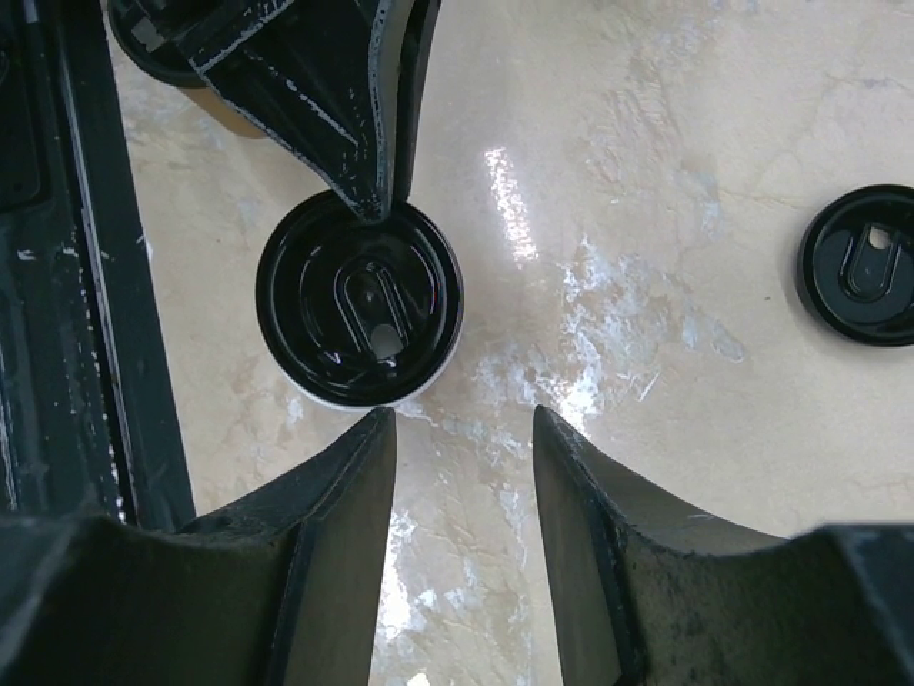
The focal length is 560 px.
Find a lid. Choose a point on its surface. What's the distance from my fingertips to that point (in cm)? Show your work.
Where the fingertips would meet: pixel (462, 419), depth ~ 14.9 cm
Lid: pixel (854, 279), depth ~ 31.9 cm
Ahead = object depth - fingertip depth = 31.9 - 14.9 = 17.0 cm
Right of the fingertips ~ 22.3 cm
Down from the fingertips ~ -5.9 cm
Distance = sqrt(ahead**2 + right**2 + down**2) = sqrt(17.0**2 + 22.3**2 + (-5.9)**2) = 28.7 cm
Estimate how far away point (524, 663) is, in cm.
31.0
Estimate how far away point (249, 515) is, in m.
0.078
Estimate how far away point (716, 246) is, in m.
0.335
